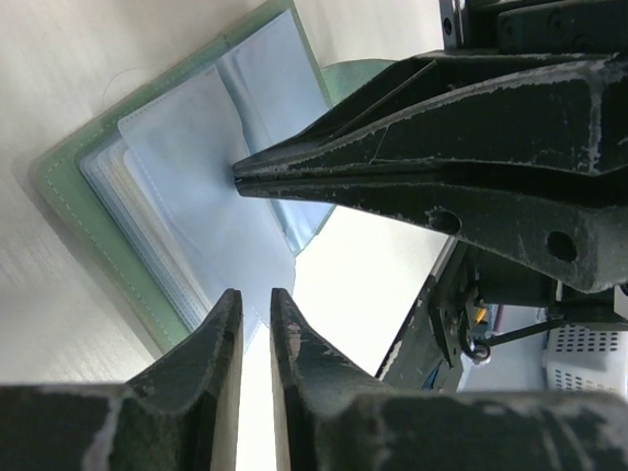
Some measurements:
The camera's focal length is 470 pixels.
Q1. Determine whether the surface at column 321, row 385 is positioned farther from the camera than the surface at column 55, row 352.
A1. no

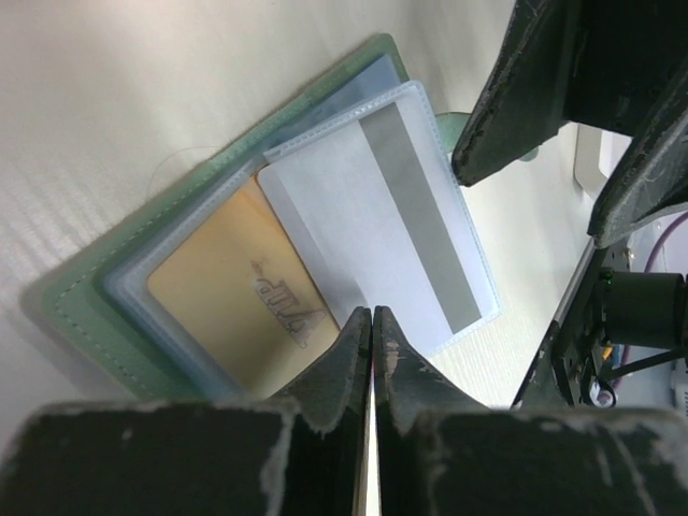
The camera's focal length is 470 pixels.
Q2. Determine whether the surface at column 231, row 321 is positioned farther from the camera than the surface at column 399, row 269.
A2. no

